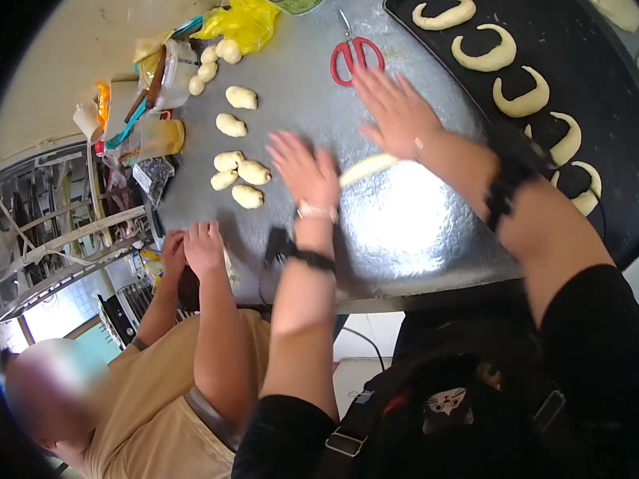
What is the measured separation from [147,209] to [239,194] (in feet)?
2.046

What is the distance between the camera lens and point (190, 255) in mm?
480

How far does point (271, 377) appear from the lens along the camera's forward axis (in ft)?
0.912

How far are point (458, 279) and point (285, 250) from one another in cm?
28.3

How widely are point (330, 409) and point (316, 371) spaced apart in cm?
5.4

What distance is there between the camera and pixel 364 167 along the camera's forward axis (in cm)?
37.8

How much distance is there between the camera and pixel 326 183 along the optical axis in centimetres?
38.2

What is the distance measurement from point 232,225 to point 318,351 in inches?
14.65

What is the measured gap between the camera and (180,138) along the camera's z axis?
22.02 inches

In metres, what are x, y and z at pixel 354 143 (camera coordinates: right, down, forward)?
(0.054, -0.156, 0.376)

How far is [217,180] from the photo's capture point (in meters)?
0.513

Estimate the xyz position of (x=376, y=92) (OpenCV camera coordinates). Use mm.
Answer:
(74, -206, 293)

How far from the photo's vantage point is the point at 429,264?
0.386 m

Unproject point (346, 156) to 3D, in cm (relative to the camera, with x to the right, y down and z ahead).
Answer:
(4.2, -13.7, 38.8)

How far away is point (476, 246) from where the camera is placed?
33.6cm

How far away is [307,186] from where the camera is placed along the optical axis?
0.394 m
